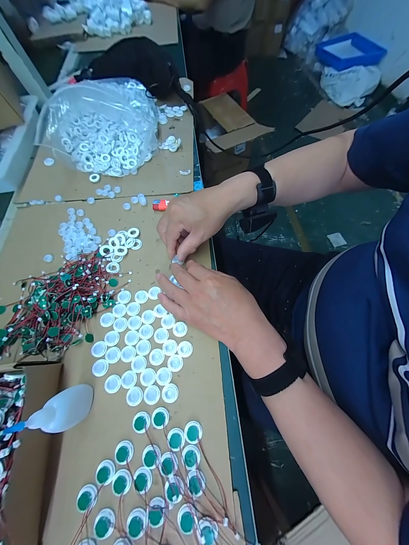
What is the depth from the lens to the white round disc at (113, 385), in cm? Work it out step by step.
Edge pixels: (112, 374), (112, 393)
Actual span across the line of sight: about 2.7 cm
Span in pixels = 393 - 374 = 19 px
Focal length: about 180 px
Distance = focal length * actual span / span in pixels = 180 * 2.7 / 19 = 25.6 cm
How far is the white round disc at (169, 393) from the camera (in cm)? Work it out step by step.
Edge pixels: (170, 383), (170, 403)
Actual span across the line of sight: about 2.8 cm
Span in pixels = 403 - 383 = 20 px
Distance = focal length * actual span / span in pixels = 180 * 2.8 / 20 = 25.2 cm
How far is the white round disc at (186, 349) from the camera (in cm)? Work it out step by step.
Edge pixels: (185, 340), (185, 358)
Actual span across the line of sight: about 2.6 cm
Span in pixels = 358 - 340 = 18 px
Distance = focal length * actual span / span in pixels = 180 * 2.6 / 18 = 26.0 cm
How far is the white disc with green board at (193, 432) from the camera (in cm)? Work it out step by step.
Edge pixels: (193, 420), (193, 444)
Actual span across the line of sight: about 3.0 cm
Span in pixels = 444 - 420 = 24 px
Distance = focal length * actual span / span in pixels = 180 * 3.0 / 24 = 22.5 cm
